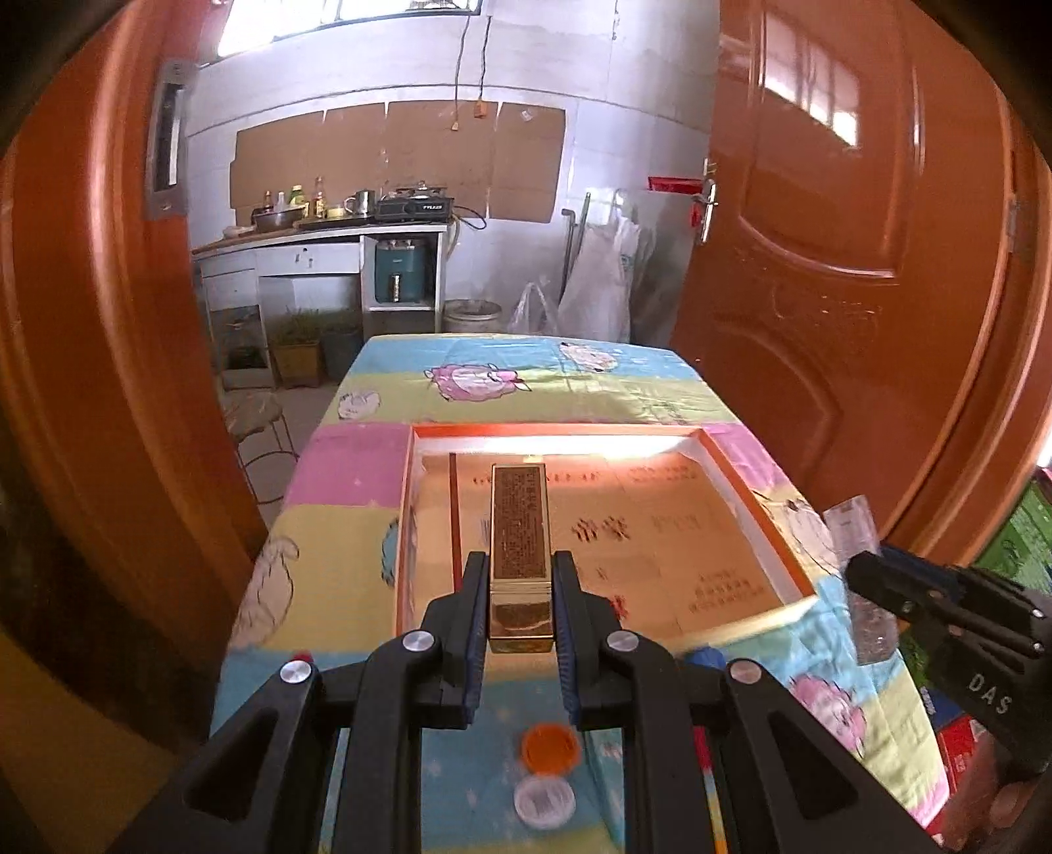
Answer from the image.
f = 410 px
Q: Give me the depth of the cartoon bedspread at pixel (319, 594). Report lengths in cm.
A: The depth is 24.1 centimeters.
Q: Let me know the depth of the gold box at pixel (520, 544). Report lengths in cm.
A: Approximately 11.5 centimeters.
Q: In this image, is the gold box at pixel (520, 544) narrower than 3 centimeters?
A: yes
